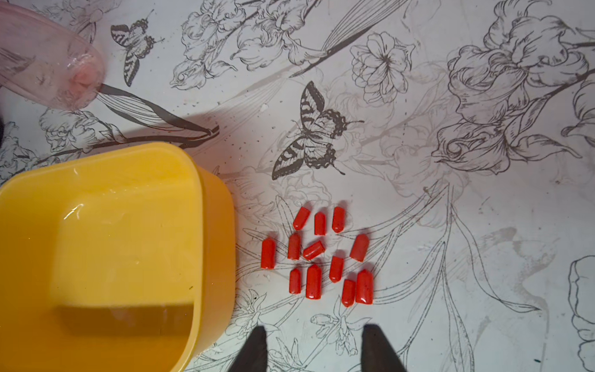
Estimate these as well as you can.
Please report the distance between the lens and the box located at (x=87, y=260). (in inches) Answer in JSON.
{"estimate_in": 12.8}
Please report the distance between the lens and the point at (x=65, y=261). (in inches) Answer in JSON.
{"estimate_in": 13.3}
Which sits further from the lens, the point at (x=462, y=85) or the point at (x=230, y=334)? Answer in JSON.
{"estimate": "point at (x=230, y=334)"}
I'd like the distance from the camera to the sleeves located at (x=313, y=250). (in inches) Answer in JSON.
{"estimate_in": 9.2}
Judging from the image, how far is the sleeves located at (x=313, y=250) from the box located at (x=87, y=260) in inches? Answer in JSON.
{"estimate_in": 10.0}
